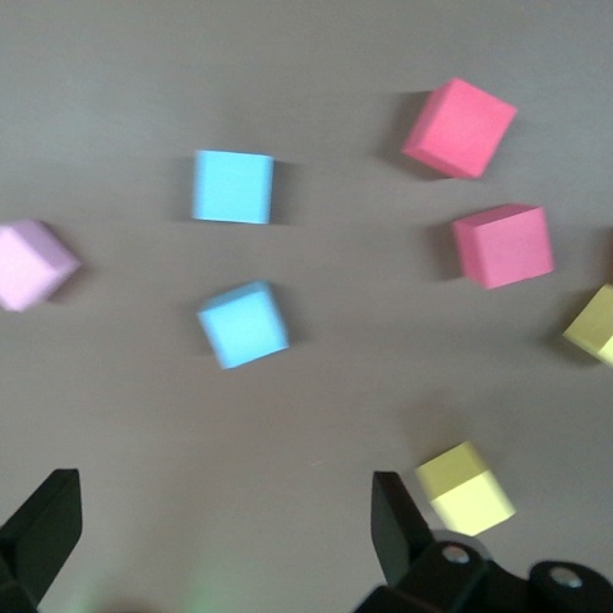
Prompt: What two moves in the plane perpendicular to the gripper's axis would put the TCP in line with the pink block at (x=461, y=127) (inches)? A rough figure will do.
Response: In the gripper's own frame, pointing the fingers straight at the pink block at (x=461, y=127) calls for a shift of 7 inches right and 8 inches up.

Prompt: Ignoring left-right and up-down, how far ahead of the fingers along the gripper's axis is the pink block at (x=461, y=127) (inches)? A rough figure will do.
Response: About 11 inches.

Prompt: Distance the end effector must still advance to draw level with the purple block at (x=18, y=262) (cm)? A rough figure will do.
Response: Around 31 centimeters forward.

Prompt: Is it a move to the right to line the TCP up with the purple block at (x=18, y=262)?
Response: no

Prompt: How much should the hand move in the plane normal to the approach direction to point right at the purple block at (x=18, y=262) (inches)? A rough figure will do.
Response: Move the gripper 8 inches left and 3 inches up.

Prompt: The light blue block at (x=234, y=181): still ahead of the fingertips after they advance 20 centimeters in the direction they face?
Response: yes

